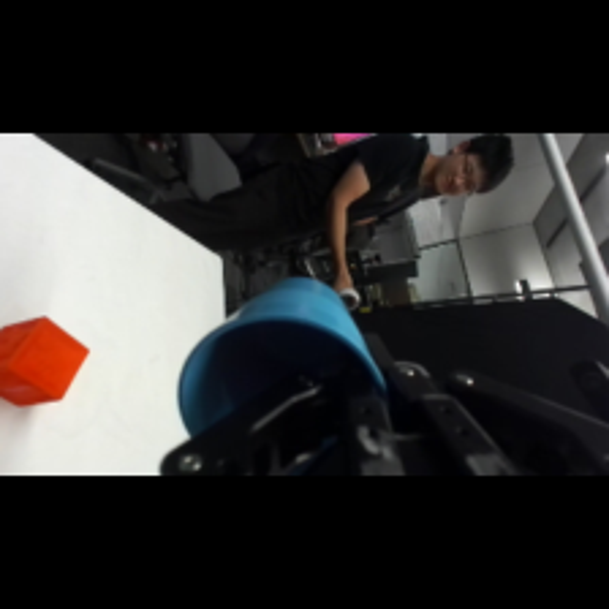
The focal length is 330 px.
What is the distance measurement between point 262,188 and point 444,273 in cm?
313.0

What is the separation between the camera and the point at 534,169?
3420mm

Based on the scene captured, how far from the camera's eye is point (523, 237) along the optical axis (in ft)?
12.971

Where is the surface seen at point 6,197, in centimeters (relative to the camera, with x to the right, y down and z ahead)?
(-30.0, -11.2, 33.0)

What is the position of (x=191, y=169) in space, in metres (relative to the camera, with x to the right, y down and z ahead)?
(-0.449, -0.548, 1.296)

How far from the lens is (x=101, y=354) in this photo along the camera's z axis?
1.296ft

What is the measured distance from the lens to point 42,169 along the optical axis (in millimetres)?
371

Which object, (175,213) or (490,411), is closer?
(490,411)

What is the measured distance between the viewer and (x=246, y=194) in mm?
1234

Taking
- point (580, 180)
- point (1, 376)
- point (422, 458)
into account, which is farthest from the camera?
point (580, 180)

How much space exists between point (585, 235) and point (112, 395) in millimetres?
3423

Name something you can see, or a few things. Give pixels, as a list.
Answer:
- person [409,183]
- blue cup [284,365]

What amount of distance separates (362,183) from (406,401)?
3.948 feet

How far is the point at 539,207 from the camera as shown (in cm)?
386.5

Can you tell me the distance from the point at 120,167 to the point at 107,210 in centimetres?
116.9

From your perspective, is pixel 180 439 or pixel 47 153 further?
pixel 180 439

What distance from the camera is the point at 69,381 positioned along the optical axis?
30.0 centimetres

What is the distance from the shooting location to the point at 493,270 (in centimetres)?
388.7
